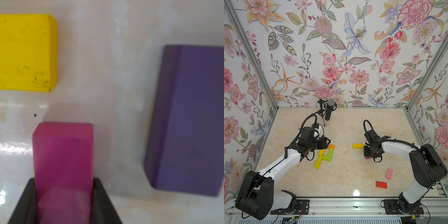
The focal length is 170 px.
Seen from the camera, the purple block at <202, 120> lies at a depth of 3 inches.
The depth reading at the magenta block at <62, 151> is 3 inches.
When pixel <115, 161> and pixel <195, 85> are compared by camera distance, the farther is pixel <115, 161>.
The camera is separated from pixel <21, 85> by 3 inches.
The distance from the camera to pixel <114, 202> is 4 inches.
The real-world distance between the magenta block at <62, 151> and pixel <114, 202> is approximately 2 inches.
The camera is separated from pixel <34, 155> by 3 inches.
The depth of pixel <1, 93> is 3 inches.
